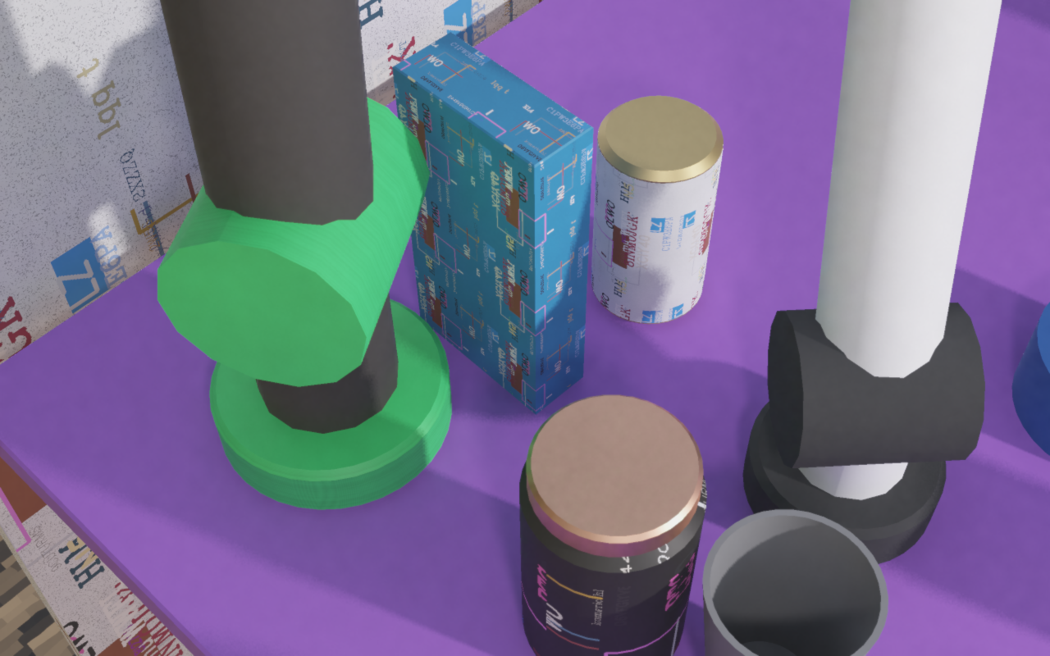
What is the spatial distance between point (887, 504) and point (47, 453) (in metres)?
0.441

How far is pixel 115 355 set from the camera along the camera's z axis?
0.750 meters

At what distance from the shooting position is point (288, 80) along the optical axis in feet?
1.623

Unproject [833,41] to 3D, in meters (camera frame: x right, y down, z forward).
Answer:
(0.217, -0.202, 0.922)

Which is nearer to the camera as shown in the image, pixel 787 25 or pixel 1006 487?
pixel 1006 487

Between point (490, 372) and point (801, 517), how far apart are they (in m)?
0.227

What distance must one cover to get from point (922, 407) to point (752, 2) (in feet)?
1.498

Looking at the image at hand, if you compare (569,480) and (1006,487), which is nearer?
(569,480)

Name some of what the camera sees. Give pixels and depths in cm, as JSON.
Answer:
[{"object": "can", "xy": [654, 207], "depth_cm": 68.2}, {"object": "jar", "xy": [609, 529], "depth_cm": 51.6}]

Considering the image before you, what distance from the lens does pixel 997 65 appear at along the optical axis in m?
0.904

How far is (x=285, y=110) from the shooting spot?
505mm

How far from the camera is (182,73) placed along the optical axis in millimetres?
511

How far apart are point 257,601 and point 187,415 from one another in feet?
0.412

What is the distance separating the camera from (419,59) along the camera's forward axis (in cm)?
62.2

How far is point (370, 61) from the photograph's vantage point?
0.894m

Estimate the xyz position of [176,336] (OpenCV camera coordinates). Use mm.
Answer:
(-202, 5, 759)

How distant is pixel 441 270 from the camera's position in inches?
27.78

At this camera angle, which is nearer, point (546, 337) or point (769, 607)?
point (769, 607)
